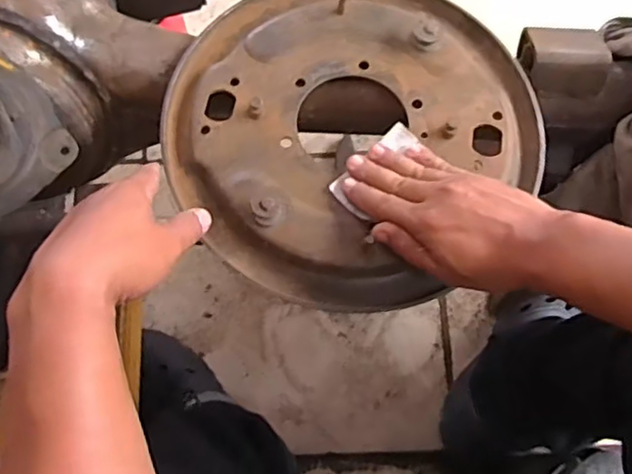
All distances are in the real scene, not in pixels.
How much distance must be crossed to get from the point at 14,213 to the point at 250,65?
223 millimetres

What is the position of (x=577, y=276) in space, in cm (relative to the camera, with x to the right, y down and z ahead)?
(15.2, 2.3, 36.2)

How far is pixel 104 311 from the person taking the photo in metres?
0.310

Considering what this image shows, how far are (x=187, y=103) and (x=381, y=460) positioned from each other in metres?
0.486

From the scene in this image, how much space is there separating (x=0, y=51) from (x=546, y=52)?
1.459ft

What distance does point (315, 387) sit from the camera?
77.9cm

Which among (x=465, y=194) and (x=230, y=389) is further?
(x=230, y=389)

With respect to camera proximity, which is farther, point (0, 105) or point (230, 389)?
point (230, 389)

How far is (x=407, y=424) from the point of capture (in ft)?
2.477

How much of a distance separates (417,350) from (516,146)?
0.364 metres

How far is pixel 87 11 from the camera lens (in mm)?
506

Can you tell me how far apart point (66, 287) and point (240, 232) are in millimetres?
174

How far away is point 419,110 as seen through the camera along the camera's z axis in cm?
50.5

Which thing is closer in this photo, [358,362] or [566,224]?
[566,224]

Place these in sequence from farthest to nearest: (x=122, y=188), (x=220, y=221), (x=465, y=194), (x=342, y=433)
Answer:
(x=342, y=433), (x=220, y=221), (x=465, y=194), (x=122, y=188)

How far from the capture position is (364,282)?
0.467m

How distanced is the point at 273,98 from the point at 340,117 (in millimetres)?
83

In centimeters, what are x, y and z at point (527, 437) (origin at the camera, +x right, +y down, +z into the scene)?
(21.7, 20.6, 64.7)

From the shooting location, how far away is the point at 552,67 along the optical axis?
523 millimetres

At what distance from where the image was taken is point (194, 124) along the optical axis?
0.492 m

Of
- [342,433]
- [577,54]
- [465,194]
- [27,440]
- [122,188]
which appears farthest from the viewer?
[342,433]

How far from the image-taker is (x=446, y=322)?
801 millimetres

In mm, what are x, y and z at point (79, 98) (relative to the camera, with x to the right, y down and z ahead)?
(-201, -118, 512)
